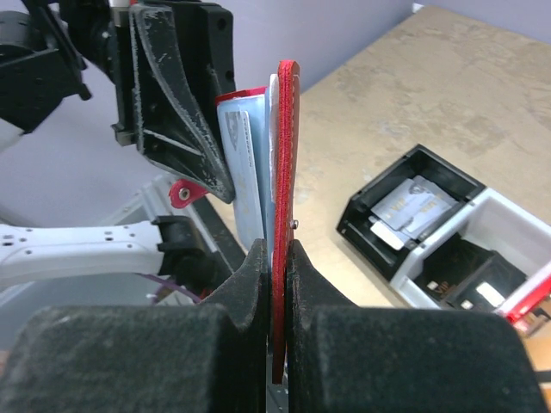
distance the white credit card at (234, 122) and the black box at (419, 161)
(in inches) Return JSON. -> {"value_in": 16.9}
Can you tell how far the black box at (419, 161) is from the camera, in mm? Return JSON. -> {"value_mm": 533}
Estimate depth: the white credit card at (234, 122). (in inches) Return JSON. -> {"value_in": 7.1}
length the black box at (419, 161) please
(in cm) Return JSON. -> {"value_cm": 18.1}
